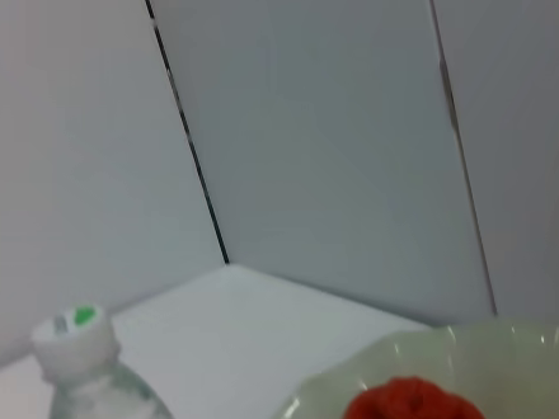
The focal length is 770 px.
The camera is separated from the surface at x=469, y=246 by 0.559 meters.
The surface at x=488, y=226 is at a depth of 0.536 meters.
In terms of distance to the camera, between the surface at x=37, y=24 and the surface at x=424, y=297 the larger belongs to the surface at x=37, y=24.
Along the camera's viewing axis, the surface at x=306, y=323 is 0.696 meters out.
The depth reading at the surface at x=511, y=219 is 0.515 meters.
